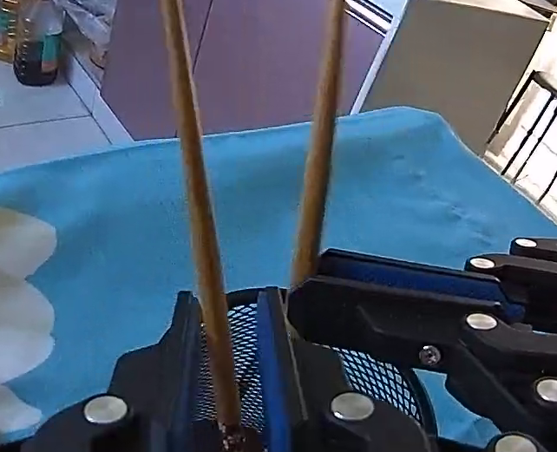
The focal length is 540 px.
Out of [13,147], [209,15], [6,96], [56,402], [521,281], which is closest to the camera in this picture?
[521,281]

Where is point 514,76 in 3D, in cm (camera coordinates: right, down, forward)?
(54.2, -32.2, 109.2)

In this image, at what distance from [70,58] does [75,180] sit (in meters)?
1.566

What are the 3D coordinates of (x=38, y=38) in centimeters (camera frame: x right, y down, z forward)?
(-77.4, -60.0, 153.0)

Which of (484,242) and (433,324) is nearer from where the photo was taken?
(433,324)

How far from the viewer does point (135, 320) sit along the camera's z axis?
256 millimetres

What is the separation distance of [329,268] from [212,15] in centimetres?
98.2

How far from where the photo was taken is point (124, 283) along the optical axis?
0.878 ft

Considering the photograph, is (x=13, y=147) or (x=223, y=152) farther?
(x=13, y=147)

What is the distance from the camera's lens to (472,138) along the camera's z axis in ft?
3.775

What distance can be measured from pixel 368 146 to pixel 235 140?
0.129 metres

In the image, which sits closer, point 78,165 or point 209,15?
point 78,165

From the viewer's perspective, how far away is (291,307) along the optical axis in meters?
0.131

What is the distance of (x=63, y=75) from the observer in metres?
1.695

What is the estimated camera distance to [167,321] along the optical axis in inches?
10.35

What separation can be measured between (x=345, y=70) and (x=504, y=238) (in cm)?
44.2

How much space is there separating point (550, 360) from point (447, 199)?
35.8 centimetres

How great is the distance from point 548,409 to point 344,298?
0.057 metres

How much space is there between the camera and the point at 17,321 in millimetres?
228

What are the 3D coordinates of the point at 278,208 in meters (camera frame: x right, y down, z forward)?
(0.000, -0.011, 0.351)

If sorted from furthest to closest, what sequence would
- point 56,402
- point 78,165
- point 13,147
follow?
point 13,147
point 78,165
point 56,402

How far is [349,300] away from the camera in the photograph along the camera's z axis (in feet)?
0.417

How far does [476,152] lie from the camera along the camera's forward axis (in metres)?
1.228
